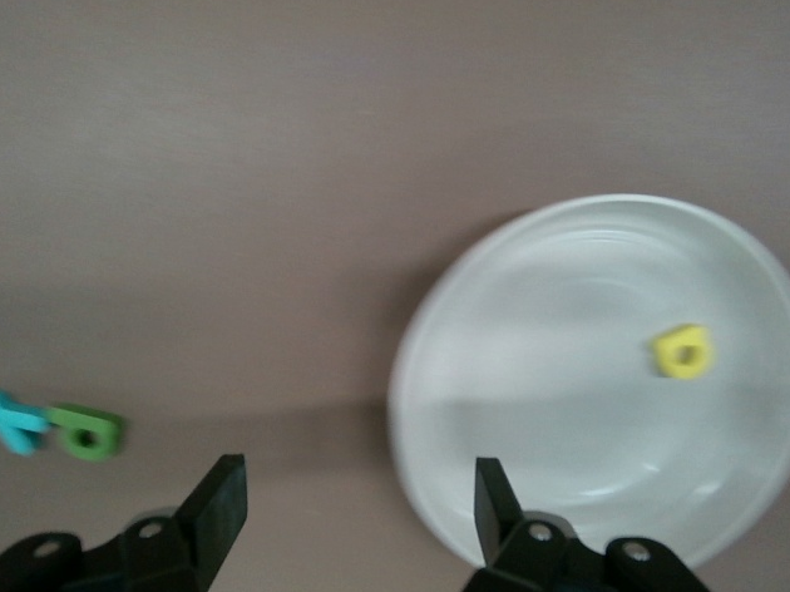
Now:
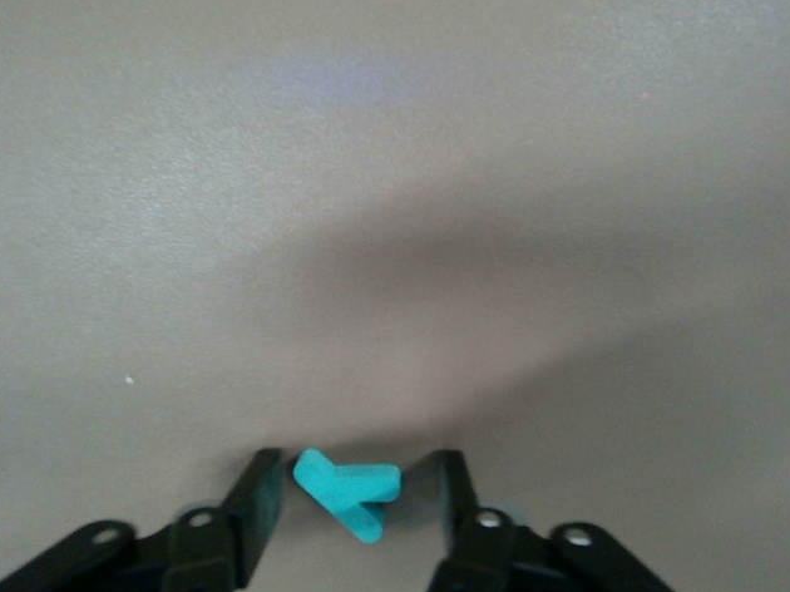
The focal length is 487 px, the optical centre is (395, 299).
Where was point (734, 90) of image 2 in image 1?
[293, 265]
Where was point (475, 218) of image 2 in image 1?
[127, 291]
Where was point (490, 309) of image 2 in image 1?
[126, 345]
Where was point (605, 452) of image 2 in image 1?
[180, 448]
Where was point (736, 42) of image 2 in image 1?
[299, 239]
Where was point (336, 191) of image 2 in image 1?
[46, 250]
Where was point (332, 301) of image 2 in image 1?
[30, 312]
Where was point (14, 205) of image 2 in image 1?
out of view
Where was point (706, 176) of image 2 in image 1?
[269, 308]
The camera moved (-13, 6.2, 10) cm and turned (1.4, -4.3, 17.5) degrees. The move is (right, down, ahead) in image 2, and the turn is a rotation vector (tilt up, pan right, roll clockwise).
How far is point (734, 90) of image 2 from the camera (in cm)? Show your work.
Same point in image 1: (293, 265)
Lens distortion: small
Without the rotation = (293, 265) rotated by (-1.4, 4.3, -17.5) degrees = (327, 303)
Parallax in x = 327 - 734 = -407 px
Pixels from centre = 327 - 395 = -68 px
Depth = (focal length * move right - pixels from centre * move ahead) / parallax = (487 * (-13) - (-68) * 10) / (-407) = (-6331 - (-680)) / (-407) = -5651 / (-407) = 13.9 cm
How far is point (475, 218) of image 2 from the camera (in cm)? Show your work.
Same point in image 1: (127, 291)
Lens distortion: small
Without the rotation = (127, 291) rotated by (-1.4, 4.3, -17.5) degrees = (183, 376)
Parallax in x = 183 - 475 = -292 px
Pixels from centre = 183 - 395 = -212 px
Depth = (focal length * move right - pixels from centre * move ahead) / parallax = (487 * (-13) - (-212) * 10) / (-292) = (-6331 - (-2120)) / (-292) = -4211 / (-292) = 14.4 cm
